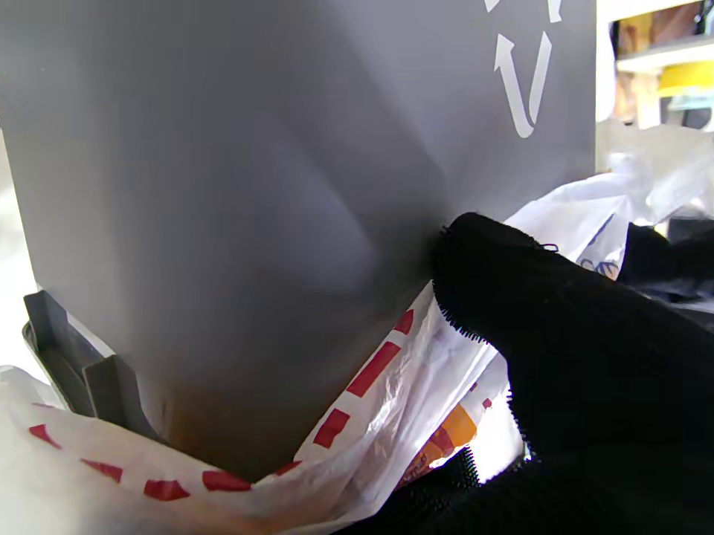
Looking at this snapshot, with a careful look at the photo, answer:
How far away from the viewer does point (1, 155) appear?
307mm

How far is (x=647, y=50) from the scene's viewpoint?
137.1 centimetres

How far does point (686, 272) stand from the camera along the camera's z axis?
223 millimetres

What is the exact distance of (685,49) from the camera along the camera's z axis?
1.30 metres
